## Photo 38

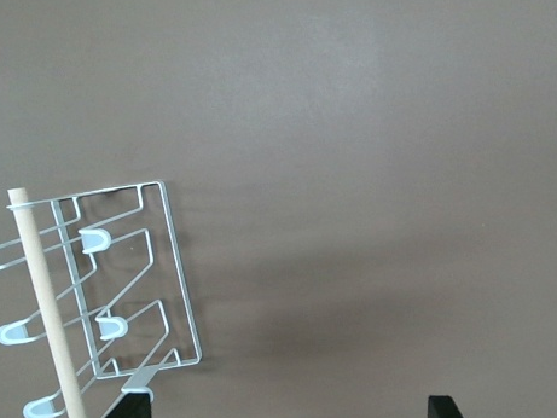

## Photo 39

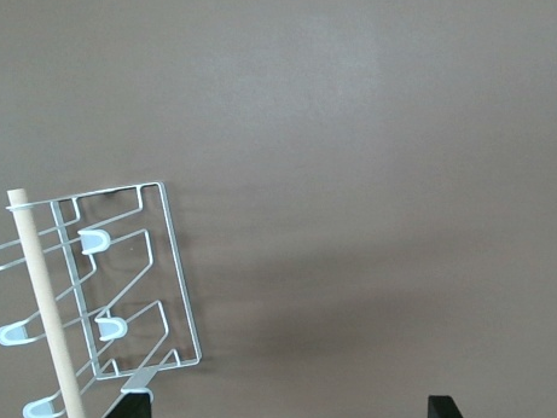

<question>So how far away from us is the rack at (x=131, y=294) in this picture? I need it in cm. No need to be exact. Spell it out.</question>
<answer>fifty-eight centimetres</answer>
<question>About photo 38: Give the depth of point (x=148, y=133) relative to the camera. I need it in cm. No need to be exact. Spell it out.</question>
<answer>fifty-five centimetres</answer>
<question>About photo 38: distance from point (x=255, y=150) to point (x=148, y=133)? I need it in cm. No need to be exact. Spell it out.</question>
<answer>twelve centimetres</answer>
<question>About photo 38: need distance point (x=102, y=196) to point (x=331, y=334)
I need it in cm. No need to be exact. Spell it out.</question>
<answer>thirty-two centimetres</answer>
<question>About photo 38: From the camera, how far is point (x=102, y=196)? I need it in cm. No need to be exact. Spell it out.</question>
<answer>fifty-seven centimetres</answer>
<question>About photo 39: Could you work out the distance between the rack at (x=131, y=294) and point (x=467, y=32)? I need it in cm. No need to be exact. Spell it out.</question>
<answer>fifty centimetres</answer>
